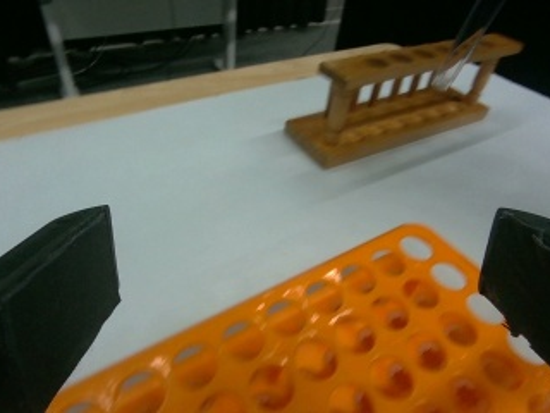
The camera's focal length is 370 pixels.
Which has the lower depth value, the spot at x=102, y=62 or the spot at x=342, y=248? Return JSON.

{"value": "spot at x=342, y=248"}

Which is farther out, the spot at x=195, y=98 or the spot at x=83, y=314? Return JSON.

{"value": "spot at x=195, y=98"}

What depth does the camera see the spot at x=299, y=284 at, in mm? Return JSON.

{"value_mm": 185}

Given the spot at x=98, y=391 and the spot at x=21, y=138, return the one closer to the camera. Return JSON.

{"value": "spot at x=98, y=391"}

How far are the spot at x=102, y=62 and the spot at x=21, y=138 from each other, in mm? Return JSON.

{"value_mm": 1802}

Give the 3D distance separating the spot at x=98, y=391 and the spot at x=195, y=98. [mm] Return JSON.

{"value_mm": 375}

